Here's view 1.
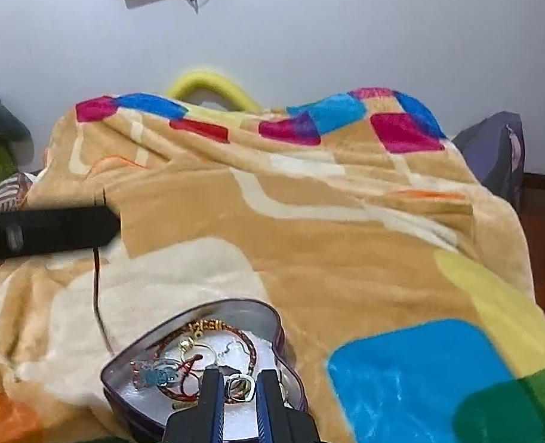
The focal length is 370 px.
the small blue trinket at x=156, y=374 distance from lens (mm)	170
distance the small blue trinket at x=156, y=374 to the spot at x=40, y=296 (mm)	167
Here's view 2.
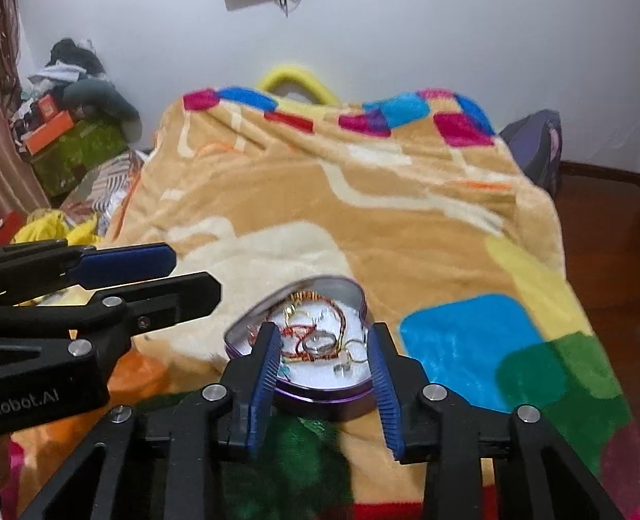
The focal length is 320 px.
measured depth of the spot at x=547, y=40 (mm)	852
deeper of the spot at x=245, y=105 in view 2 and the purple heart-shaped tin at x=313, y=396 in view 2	spot at x=245, y=105 in view 2
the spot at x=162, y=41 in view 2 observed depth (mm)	1127
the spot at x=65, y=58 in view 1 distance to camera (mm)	1283
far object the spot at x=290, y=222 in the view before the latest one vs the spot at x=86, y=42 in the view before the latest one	spot at x=86, y=42 in the view before the latest one
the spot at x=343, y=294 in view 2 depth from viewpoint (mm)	226
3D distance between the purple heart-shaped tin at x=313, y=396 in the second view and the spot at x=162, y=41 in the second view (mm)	1669
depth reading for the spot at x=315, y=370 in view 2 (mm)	176
